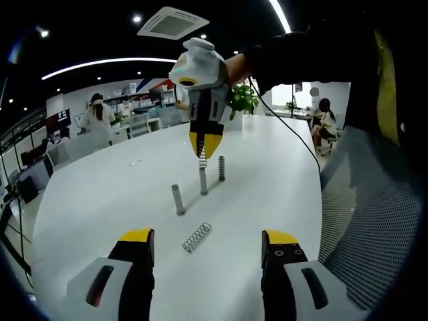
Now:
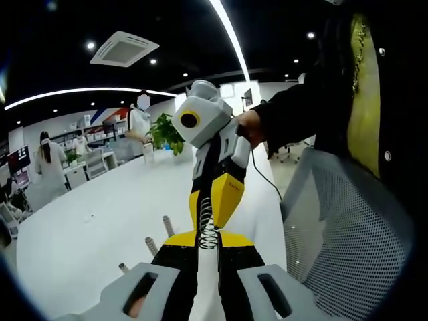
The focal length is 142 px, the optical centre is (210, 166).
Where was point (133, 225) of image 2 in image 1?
[182, 169]
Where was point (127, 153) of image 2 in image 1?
[173, 120]
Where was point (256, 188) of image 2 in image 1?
[298, 156]
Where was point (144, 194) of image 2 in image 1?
hidden
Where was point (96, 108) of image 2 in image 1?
[142, 77]
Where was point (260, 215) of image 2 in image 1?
[301, 177]
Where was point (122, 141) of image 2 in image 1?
[168, 109]
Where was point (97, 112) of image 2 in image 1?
[143, 81]
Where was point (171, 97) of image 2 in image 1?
hidden
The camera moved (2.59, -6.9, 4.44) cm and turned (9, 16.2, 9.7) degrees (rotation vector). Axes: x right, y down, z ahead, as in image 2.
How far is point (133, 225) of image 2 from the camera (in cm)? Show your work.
In image 1: (182, 169)
Lens distortion: too large to triangulate
Depth ≈ 32.2 cm
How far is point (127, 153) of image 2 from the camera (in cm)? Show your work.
In image 1: (173, 120)
Lens distortion: too large to triangulate
Depth ≈ 269.6 cm
